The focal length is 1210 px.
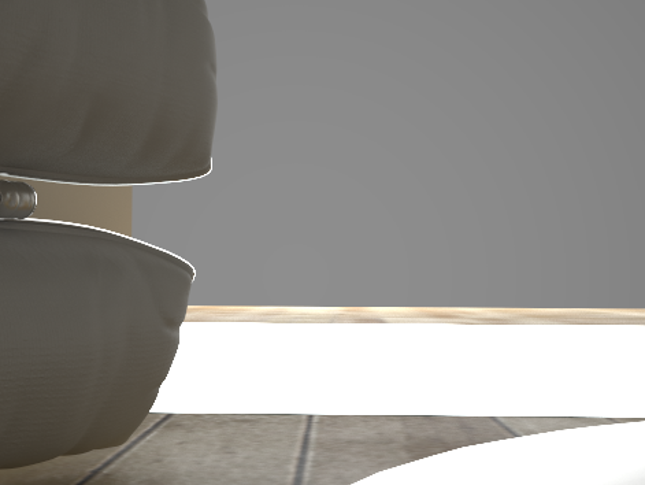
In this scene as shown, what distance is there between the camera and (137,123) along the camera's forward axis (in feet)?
2.09

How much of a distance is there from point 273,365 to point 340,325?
1656 millimetres

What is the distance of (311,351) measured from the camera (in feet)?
6.66

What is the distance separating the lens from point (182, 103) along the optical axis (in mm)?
667

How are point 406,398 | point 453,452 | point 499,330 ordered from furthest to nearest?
point 499,330 > point 406,398 > point 453,452

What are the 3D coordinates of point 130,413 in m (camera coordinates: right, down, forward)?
(-0.11, 0.10, 0.69)

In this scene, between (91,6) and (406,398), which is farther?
(406,398)

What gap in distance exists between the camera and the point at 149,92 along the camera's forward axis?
632 mm

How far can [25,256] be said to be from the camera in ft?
2.01

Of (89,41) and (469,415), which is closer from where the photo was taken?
(89,41)

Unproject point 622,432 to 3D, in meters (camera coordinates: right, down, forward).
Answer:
(0.11, 0.07, 0.45)

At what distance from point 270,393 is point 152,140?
0.61 metres

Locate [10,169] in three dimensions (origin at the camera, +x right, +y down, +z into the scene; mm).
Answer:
(-165, -39, 636)

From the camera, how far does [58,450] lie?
2.08ft

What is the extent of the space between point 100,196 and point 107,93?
5.62m

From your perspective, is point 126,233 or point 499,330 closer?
point 499,330

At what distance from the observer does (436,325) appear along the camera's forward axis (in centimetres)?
338

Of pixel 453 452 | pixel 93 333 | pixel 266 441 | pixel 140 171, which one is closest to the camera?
pixel 453 452

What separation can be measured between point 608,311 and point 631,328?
2143mm

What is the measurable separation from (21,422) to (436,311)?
4.60 meters

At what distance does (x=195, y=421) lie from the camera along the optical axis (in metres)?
0.99

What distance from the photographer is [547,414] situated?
3.49ft

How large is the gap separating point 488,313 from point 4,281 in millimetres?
4455
